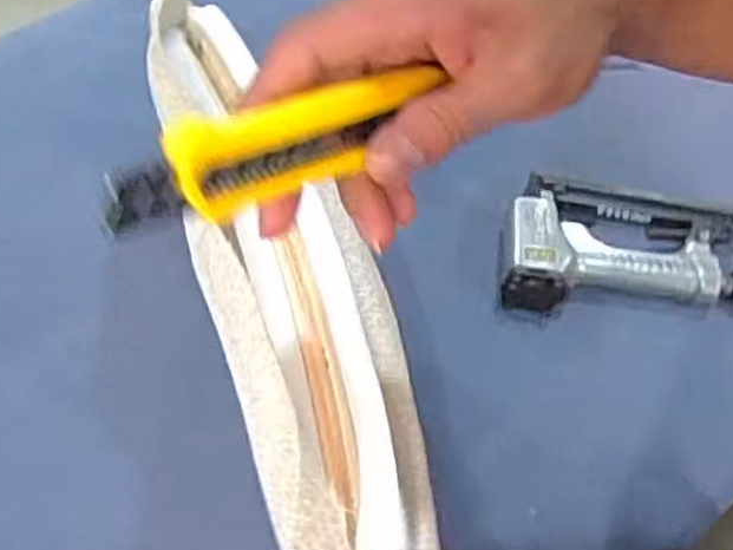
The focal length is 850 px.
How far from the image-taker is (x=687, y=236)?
70.5 cm

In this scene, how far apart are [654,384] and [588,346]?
57mm

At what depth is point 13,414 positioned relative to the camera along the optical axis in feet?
1.988

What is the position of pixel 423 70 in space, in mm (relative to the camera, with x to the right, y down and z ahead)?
(20, -73, 303)

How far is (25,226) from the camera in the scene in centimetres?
69.1

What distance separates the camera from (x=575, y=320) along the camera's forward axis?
2.196 feet

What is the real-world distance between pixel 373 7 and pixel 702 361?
0.496 meters

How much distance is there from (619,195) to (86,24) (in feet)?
1.783

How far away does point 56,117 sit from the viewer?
2.422 feet

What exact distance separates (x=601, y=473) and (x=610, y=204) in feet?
0.779

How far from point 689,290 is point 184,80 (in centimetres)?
42.2

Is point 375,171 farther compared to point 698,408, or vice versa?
point 698,408

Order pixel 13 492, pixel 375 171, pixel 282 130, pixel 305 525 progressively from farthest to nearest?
pixel 13 492 > pixel 305 525 > pixel 375 171 > pixel 282 130

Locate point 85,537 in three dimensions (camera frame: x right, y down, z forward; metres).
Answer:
(-0.181, 0.169, 0.544)

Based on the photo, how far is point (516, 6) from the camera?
0.924ft

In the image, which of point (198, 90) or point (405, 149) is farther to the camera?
point (198, 90)

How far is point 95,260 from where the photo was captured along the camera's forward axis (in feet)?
2.225

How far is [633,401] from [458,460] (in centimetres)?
15.4

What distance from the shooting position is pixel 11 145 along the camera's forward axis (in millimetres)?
720

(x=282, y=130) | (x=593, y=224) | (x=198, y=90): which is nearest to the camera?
(x=282, y=130)

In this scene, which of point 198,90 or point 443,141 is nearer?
point 443,141

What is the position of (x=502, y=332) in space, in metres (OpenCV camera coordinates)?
(0.104, 0.044, 0.649)

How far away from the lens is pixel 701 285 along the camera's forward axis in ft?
2.205
